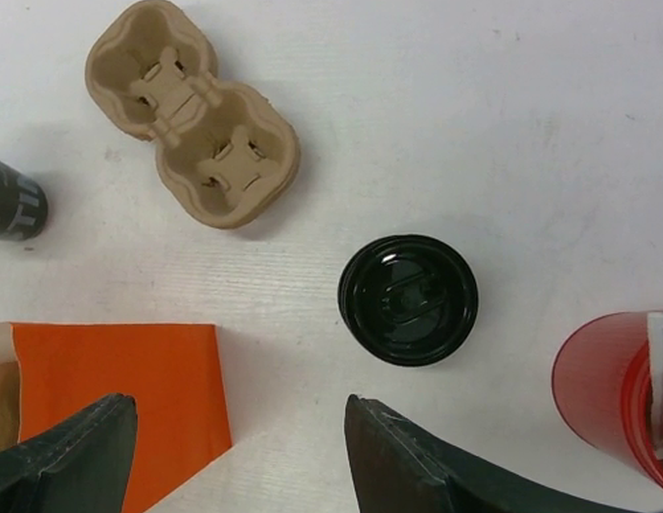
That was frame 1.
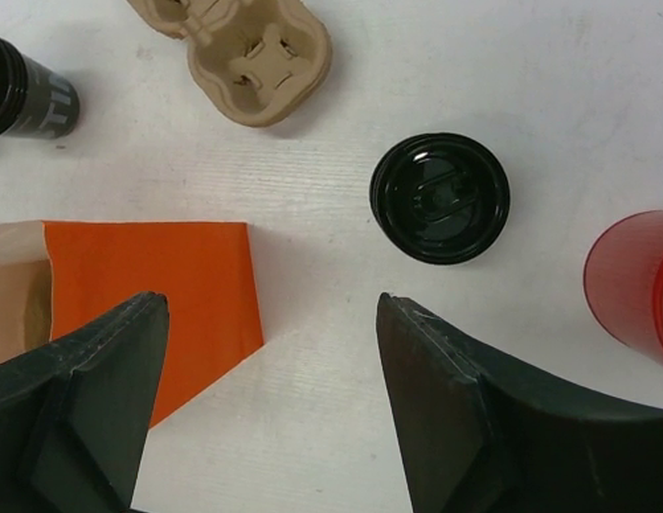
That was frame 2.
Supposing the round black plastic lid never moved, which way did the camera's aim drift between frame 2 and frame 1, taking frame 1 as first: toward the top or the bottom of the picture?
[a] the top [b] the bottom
[b]
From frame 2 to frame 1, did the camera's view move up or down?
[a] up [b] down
[a]
